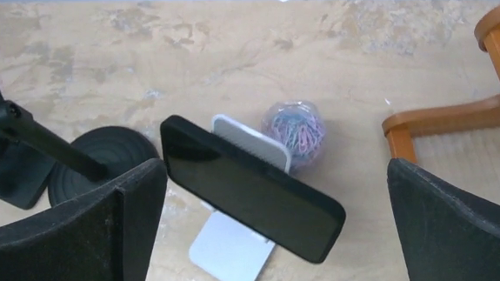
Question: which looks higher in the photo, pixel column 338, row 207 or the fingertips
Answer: In the photo, the fingertips appear higher than pixel column 338, row 207.

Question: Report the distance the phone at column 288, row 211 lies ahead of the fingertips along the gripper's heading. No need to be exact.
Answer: Estimated 4 centimetres.

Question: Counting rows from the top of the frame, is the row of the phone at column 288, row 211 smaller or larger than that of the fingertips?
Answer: The row number is larger for the phone at column 288, row 211.

